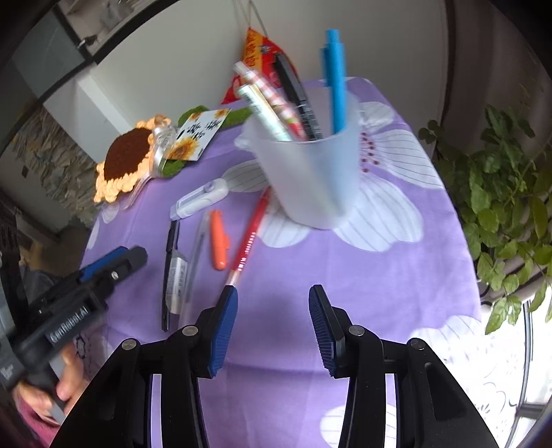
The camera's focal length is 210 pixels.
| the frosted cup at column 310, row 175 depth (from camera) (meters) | 0.123 |
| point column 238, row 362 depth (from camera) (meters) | 0.145 |
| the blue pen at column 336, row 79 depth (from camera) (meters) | 0.105 |
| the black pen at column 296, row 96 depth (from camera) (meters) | 0.126 |
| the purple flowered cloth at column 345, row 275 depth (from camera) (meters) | 0.155 |
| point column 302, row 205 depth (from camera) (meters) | 0.158 |
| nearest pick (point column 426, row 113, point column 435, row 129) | point column 435, row 129 |
